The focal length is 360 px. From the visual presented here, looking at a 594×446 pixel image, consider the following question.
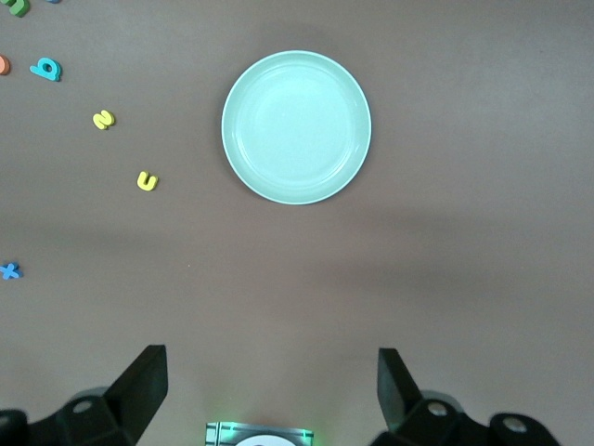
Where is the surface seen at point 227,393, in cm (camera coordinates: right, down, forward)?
(-12.4, 29.4, 62.2)

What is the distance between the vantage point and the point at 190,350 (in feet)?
1.96

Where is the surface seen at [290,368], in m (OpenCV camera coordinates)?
(-0.014, 0.244, 0.609)

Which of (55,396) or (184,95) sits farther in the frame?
(55,396)

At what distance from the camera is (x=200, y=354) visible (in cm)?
59.9

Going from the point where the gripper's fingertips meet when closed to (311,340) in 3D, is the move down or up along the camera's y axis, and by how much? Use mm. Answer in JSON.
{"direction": "down", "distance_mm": 132}

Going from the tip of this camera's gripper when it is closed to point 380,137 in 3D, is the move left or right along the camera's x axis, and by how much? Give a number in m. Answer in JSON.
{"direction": "right", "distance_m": 0.124}

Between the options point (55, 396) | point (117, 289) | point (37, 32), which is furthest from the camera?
point (55, 396)

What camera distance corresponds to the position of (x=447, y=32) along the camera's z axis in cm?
46.7

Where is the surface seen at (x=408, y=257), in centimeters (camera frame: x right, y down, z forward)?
(16.9, 5.2, 55.5)

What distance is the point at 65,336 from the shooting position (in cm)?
58.5

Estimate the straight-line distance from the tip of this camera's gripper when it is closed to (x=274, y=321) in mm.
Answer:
432

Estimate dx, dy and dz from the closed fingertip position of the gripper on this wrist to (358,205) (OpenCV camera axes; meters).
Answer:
(0.098, -0.087, 0.367)

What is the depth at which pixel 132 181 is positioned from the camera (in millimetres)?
515

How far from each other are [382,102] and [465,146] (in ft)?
0.45

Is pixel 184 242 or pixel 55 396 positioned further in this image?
pixel 55 396

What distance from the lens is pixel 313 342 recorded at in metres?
0.59

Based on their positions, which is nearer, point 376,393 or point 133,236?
point 133,236

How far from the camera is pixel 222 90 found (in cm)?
48.2

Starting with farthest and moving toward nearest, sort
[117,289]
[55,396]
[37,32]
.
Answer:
[55,396] > [117,289] > [37,32]

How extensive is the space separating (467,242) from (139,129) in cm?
50.7

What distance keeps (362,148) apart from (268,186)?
0.14 m

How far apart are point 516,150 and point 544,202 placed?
3.70 inches

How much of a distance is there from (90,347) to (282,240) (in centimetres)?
37.1

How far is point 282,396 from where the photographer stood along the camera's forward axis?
2.048 feet

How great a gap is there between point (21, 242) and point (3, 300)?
108 mm

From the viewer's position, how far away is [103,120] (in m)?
0.48
